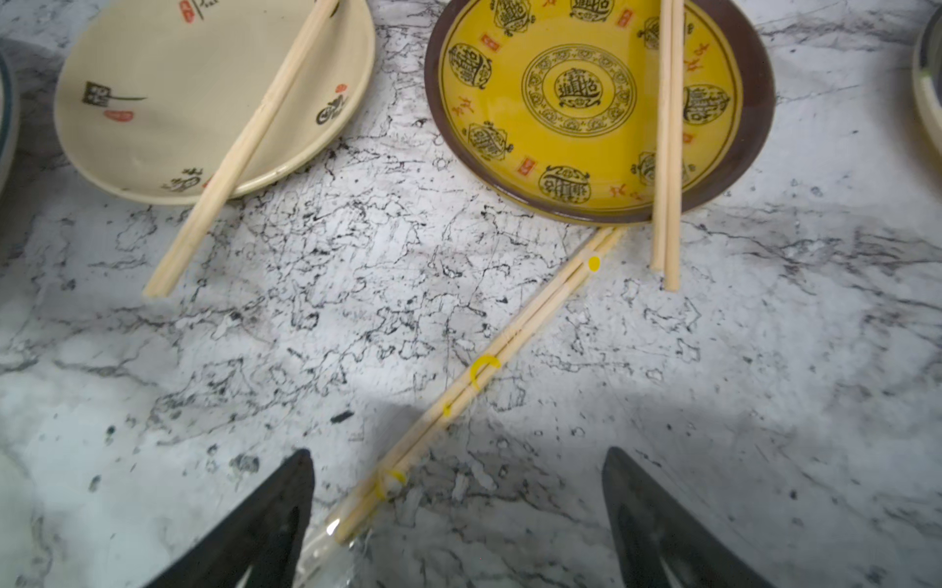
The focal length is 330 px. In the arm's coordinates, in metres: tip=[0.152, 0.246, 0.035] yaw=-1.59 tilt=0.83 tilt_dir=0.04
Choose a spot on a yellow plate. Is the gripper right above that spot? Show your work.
Yellow plate: at (560, 210)
Where the gripper would land: (465, 461)
Error right in the image: about 0.038 m
Error up in the image: about 0.087 m
Image right, in the arm's axes = (cos(yaw), sin(yaw)) = (cos(-1.59), sin(-1.59)) = (-0.019, -1.000)
Image up, in the arm's axes = (-sin(yaw), cos(yaw)) = (1.000, -0.019)
Move = error right * image right + error up * image up = 0.038 * (-0.019, -1.000) + 0.087 * (1.000, -0.019) = (0.086, -0.040) m
New position = tip + move = (0.152, 0.246) + (0.086, -0.040) = (0.238, 0.206) m
Distance to move = sqrt(0.086^2 + (-0.040)^2) = 0.095 m
Lined up (within 0.02 m)? 0.095 >= 0.02, so no
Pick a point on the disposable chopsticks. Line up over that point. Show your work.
Disposable chopsticks: at (473, 377)
Where the gripper would land: (465, 461)
Error right in the image: about 0.002 m
Error up in the image: about 0.027 m
Image right, in the arm's axes = (cos(yaw), sin(yaw)) = (cos(-1.59), sin(-1.59)) = (-0.019, -1.000)
Image up, in the arm's axes = (-sin(yaw), cos(yaw)) = (1.000, -0.019)
Move = error right * image right + error up * image up = 0.002 * (-0.019, -1.000) + 0.027 * (1.000, -0.019) = (0.027, -0.003) m
New position = tip + move = (0.152, 0.246) + (0.027, -0.003) = (0.179, 0.243) m
Distance to move = sqrt(0.027^2 + (-0.003)^2) = 0.027 m
Lined up already (within 0.02 m)? 0.027 >= 0.02, so no
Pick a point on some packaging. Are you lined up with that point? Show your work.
Packaging: at (318, 555)
Where the gripper would land: (465, 461)
Error right in the image: about -0.050 m
Error up in the image: about -0.028 m
Image right, in the arm's axes = (cos(yaw), sin(yaw)) = (cos(-1.59), sin(-1.59)) = (-0.019, -1.000)
Image up, in the arm's axes = (-sin(yaw), cos(yaw)) = (1.000, -0.019)
Move = error right * image right + error up * image up = -0.050 * (-0.019, -1.000) + (-0.028) * (1.000, -0.019) = (-0.027, 0.051) m
New position = tip + move = (0.152, 0.246) + (-0.027, 0.051) = (0.125, 0.297) m
Distance to move = sqrt((-0.027)^2 + 0.051^2) = 0.058 m
Lined up (within 0.02 m)? 0.058 >= 0.02, so no
